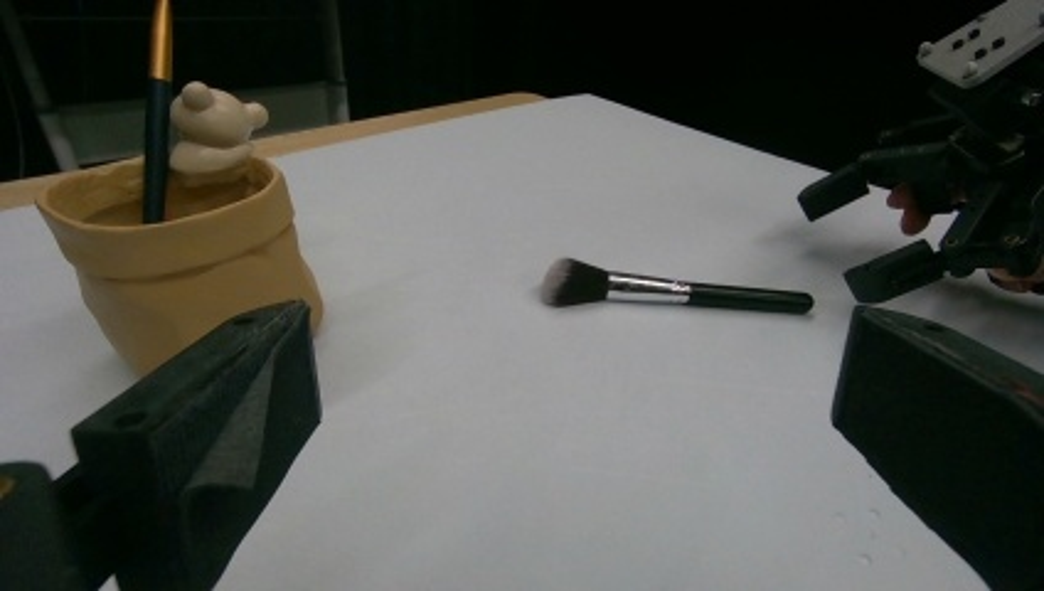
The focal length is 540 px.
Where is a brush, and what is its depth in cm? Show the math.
Position in the image: (577, 284)
Edges: (545, 282), (769, 289)
Size in the image = sqrt((769 - 545)**2 + (289 - 282)**2) = 224 px
Real size ~ 12.9 cm
Distance from the camera = focal length * real size / size in the image = 540 * 12.9 / 224 = 31.1 cm
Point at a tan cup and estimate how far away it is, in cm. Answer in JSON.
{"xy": [171, 277], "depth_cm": 18.2}
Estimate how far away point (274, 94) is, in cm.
161.2
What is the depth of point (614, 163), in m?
0.474
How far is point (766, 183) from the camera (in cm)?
47.2
